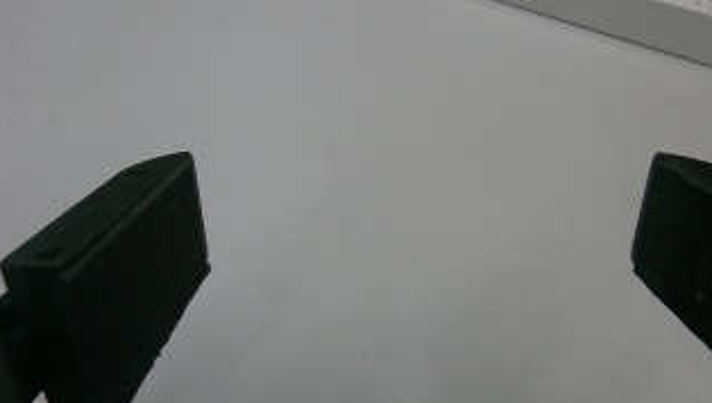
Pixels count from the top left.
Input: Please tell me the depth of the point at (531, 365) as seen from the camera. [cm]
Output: 16.0 cm
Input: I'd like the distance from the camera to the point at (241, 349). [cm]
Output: 16.2 cm
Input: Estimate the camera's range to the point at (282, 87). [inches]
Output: 10.8 in
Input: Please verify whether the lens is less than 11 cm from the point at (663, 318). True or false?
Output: False
